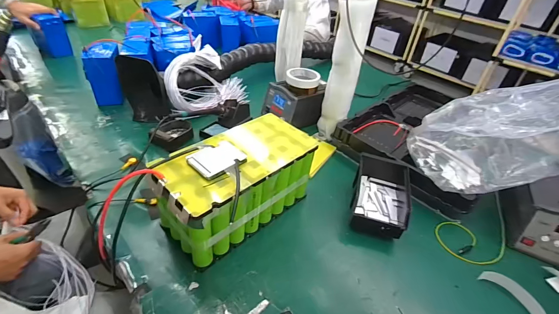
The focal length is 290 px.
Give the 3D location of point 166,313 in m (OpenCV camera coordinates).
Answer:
(-0.162, 0.226, 0.414)

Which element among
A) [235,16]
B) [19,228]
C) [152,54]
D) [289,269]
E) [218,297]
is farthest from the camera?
[235,16]

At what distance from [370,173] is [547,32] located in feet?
6.99

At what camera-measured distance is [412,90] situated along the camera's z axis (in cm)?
101.1

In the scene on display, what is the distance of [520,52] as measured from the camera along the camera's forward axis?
1.65 meters

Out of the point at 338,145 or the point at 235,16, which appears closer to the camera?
the point at 338,145

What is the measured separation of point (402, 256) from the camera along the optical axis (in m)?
0.54

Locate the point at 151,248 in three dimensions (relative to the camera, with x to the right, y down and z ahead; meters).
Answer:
(-0.246, 0.176, 0.554)

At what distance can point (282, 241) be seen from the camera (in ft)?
1.77

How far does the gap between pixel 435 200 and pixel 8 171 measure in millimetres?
1497

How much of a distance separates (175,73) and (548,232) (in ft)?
2.94

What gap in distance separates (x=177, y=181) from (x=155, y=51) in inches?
24.46

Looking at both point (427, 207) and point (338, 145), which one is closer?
point (427, 207)

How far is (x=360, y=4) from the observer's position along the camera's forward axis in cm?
59.8

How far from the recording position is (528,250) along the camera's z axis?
1.824 ft

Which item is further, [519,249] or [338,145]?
[338,145]

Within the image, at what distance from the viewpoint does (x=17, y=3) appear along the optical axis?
995mm

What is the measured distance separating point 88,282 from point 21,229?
20.3 centimetres

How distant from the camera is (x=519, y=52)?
5.433 feet

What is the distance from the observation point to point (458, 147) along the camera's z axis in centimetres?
70.3

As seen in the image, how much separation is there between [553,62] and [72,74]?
7.554ft

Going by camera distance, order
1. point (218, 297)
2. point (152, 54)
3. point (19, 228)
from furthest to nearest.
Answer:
point (152, 54)
point (19, 228)
point (218, 297)

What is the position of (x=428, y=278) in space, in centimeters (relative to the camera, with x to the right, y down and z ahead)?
(26.6, 21.7, 51.2)
